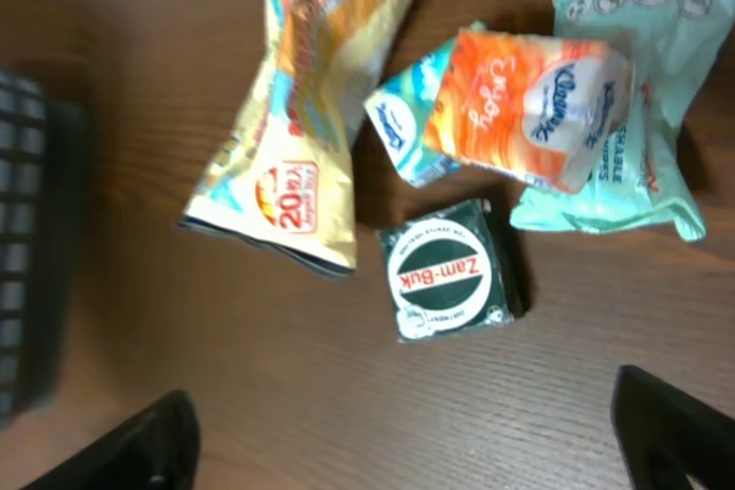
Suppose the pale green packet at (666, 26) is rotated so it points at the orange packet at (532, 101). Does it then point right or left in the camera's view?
left
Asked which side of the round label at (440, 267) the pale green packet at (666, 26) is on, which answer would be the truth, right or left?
right
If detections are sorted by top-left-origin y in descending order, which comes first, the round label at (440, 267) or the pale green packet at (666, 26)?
the round label
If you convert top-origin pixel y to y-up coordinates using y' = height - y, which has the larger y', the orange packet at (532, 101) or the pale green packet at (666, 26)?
the pale green packet
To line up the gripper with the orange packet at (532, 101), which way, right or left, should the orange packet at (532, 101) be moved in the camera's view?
left
